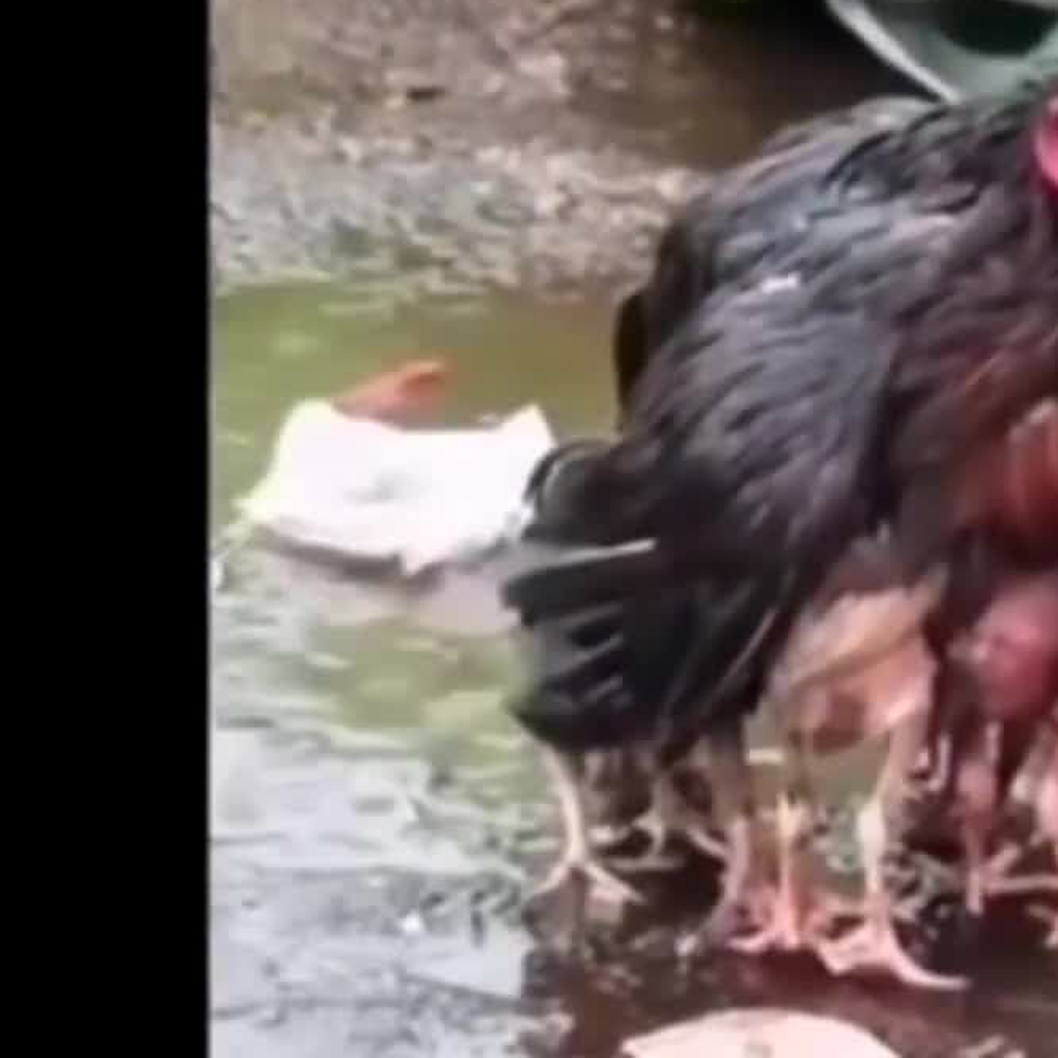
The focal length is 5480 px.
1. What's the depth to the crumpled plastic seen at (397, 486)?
Approximately 2.86 m
